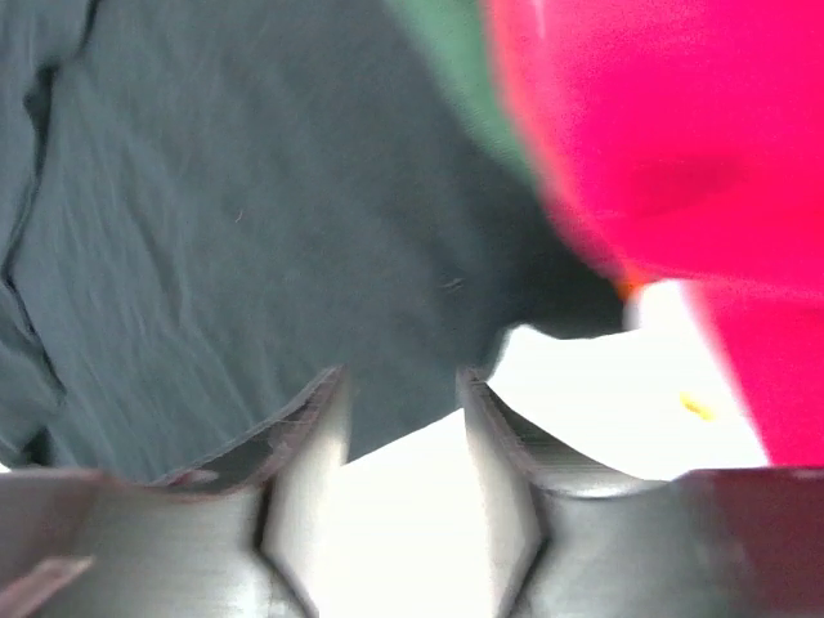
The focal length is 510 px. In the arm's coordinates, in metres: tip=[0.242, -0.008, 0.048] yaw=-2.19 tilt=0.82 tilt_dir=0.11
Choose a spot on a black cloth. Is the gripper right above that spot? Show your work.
Black cloth: pixel (250, 202)
Going straight down, the gripper lands at: (462, 345)
Gap right in the image ≈ -0.104 m
Gap up in the image ≈ 0.045 m
Image right, in the arm's axes = (cos(yaw), sin(yaw)) = (cos(-2.19), sin(-2.19)) = (-0.580, -0.814)
Image up, in the arm's axes = (-sin(yaw), cos(yaw)) = (0.814, -0.580)
Move = gap right · image right + gap up · image up = -0.104 · (-0.580, -0.814) + 0.045 · (0.814, -0.580) = (0.097, 0.059) m
Target = tip + move = (0.242, -0.008) + (0.097, 0.059) = (0.339, 0.051) m
Distance to move = √(0.097² + 0.059²) = 0.114 m
Lined up (within 0.02 m)? 0.114 ≥ 0.02, so no
